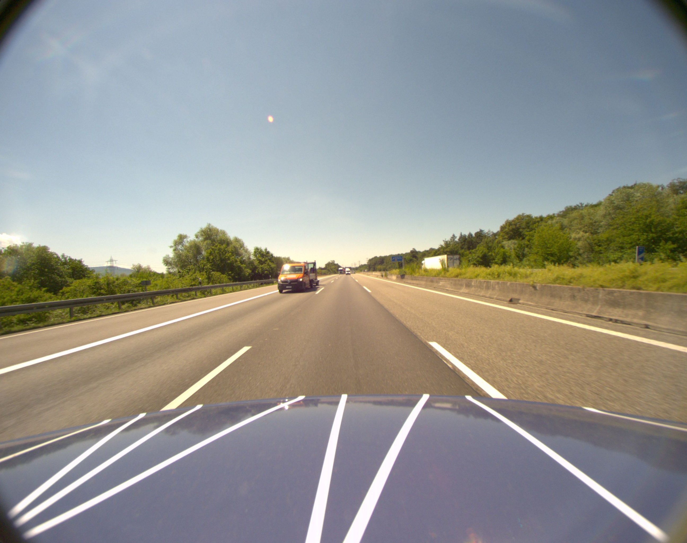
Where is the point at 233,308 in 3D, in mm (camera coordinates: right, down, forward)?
(-5450, 1672, 11761)

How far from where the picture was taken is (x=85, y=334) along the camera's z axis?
743 cm

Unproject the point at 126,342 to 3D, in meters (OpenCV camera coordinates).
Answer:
(-5.69, 1.77, 6.28)

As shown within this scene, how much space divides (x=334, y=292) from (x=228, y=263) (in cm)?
2551

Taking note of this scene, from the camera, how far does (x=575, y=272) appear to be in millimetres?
8660

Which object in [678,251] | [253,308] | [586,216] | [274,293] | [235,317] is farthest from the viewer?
[586,216]

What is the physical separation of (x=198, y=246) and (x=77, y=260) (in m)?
42.4

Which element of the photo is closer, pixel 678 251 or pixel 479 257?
pixel 678 251

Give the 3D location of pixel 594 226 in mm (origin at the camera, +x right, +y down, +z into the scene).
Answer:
(38771, -7456, 37408)

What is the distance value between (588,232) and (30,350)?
5437 centimetres

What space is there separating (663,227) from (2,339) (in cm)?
4615

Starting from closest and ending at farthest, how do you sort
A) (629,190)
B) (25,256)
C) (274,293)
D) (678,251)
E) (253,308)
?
(253,308) → (274,293) → (678,251) → (629,190) → (25,256)

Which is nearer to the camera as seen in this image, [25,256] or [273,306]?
[273,306]

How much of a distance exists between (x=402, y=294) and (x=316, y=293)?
6.31 meters

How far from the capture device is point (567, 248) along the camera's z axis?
3273cm

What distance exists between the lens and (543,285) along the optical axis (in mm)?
8917

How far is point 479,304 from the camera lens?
10.2 meters

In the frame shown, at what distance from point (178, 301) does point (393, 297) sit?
13.5m

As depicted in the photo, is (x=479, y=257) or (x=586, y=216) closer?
(x=586, y=216)

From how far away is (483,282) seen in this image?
12321mm

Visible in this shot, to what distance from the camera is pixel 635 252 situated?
963 inches

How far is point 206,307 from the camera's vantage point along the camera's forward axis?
1261cm

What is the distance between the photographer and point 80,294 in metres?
15.1
